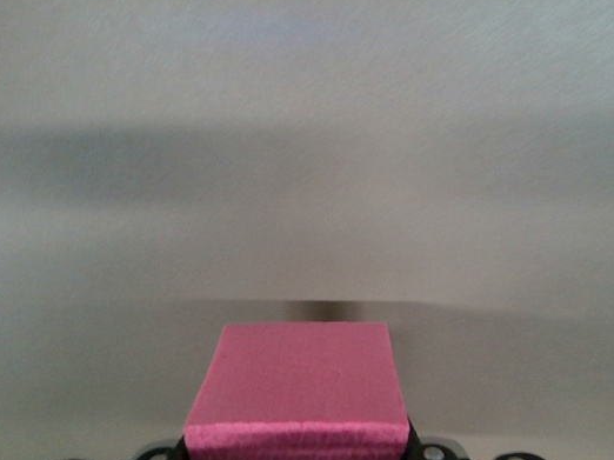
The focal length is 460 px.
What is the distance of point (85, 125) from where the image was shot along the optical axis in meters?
0.19

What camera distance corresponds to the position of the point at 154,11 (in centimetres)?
17.3

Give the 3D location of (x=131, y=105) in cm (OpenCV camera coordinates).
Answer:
(-6.9, -4.9, 18.5)

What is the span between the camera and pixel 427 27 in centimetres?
16.1

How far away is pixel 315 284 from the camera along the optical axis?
19.7 cm

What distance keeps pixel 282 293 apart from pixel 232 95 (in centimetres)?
8.4

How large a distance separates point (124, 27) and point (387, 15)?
98mm

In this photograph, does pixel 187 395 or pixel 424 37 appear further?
pixel 187 395

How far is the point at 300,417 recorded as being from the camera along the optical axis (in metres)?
0.12

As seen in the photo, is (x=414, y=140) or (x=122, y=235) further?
(x=122, y=235)

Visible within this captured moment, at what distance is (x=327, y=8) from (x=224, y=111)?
0.177 ft

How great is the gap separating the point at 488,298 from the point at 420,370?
0.150ft

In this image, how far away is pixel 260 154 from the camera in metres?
0.18

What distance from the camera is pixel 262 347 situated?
0.15 meters

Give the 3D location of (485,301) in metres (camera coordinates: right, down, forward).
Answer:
(0.076, 0.031, 0.188)

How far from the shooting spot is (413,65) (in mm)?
165

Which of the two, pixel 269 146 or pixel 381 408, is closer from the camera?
pixel 381 408

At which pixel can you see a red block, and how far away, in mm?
[298, 424], 113 mm
